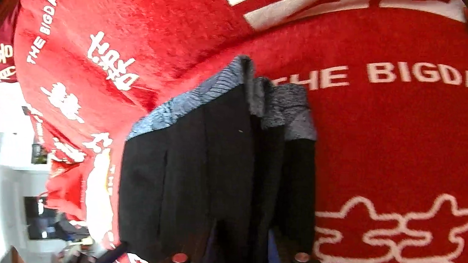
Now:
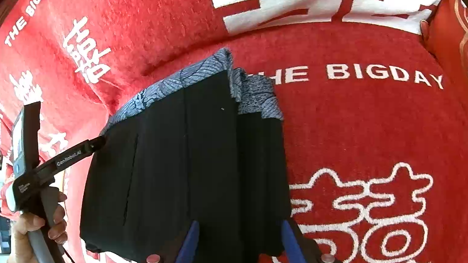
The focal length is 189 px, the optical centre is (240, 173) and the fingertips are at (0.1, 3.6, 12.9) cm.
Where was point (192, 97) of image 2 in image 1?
[210, 115]
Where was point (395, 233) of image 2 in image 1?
out of view
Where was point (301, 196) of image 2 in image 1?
[331, 226]
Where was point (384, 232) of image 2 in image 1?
out of view
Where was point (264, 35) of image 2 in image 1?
[297, 29]
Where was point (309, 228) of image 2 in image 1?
[334, 259]
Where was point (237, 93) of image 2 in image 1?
[259, 107]
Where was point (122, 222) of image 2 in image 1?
[156, 233]
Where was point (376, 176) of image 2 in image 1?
[415, 209]
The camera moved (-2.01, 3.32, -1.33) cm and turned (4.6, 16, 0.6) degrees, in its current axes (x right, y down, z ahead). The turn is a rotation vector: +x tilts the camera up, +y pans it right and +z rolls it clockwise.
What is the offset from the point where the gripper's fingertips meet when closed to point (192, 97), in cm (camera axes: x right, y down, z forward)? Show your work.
Match in image 1: (210, 115)
Lens distortion: too large to triangulate
Depth ≈ 14.2 cm
Right of the camera ≈ -4.0 cm
Down from the camera ≈ -6.2 cm
Offset = (right, down, depth) - fingertips = (-4.0, -6.2, 14.2) - (0.1, 3.6, 12.9) = (-4.1, -9.8, 1.3) cm
Would closing now pinch that exact spot? no
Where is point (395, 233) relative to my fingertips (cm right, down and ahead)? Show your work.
Match in image 1: out of view, so can't triangulate
Depth ≈ 12.1 cm
Right of the camera ≈ 14.1 cm
Down from the camera ≈ 5.5 cm
Offset = (right, down, depth) - fingertips = (14.1, 5.5, 12.1) - (0.1, 3.6, 12.9) = (14.0, 1.9, -0.8) cm
Would closing now pinch that exact spot? no
